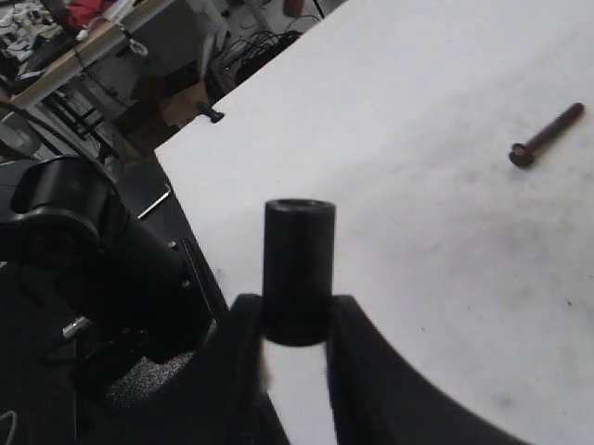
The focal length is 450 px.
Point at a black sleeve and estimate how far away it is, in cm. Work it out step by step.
Location: (300, 263)
Edges: (263, 271), (333, 274)
Size in pixels = √((333 - 263)² + (274 - 271)²) = 70 px
Actual size ≈ 1.7 cm
Depth = focal length × actual size / size in pixels = 450 × 1.7 / 70 = 10.9 cm
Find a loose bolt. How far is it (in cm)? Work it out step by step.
Location: (548, 133)
Edges: (513, 164), (575, 103)
Size in pixels = √((575 - 513)² + (164 - 103)²) = 87 px
Actual size ≈ 7.4 cm
Depth = focal length × actual size / size in pixels = 450 × 7.4 / 87 = 38.3 cm
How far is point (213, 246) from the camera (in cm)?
49.4
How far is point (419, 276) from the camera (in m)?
0.344
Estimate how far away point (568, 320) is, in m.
0.275
